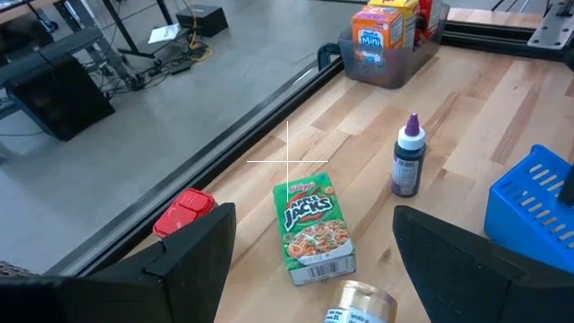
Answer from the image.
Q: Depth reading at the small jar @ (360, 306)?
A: Approximately 24.6 centimetres
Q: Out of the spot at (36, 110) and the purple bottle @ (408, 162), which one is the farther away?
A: The spot at (36, 110)
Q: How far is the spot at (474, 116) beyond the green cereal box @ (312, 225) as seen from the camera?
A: Approximately 12.5 centimetres
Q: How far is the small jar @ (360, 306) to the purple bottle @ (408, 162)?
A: Approximately 16.8 centimetres
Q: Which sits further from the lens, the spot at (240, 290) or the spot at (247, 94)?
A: The spot at (247, 94)
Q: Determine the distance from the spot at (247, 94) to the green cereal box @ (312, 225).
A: Approximately 208.0 centimetres
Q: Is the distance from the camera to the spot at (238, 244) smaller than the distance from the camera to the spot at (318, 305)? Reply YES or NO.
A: NO
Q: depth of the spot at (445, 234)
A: Approximately 7.9 centimetres
